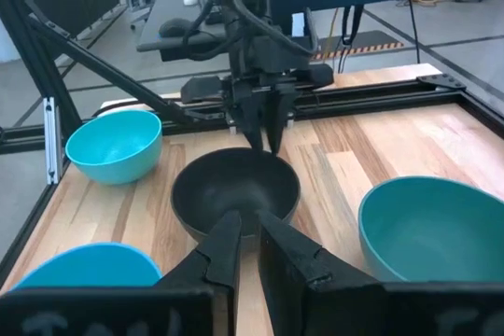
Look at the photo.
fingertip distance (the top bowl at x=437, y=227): 333mm
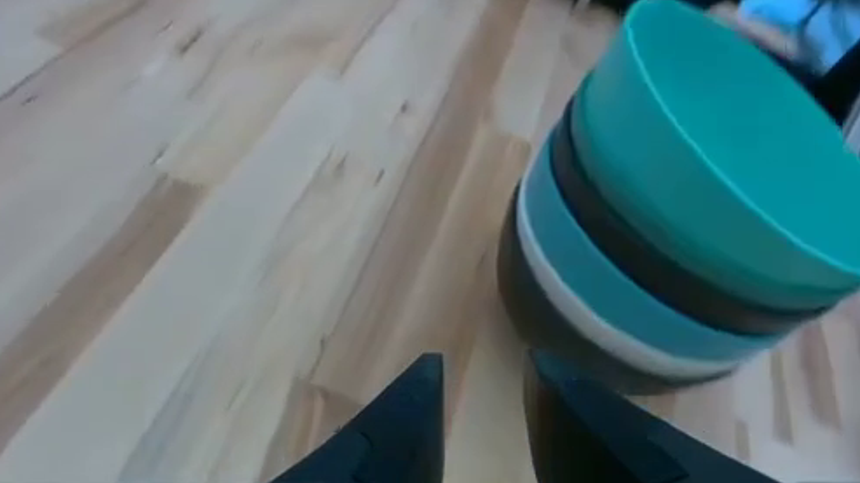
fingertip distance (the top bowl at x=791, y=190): 254mm
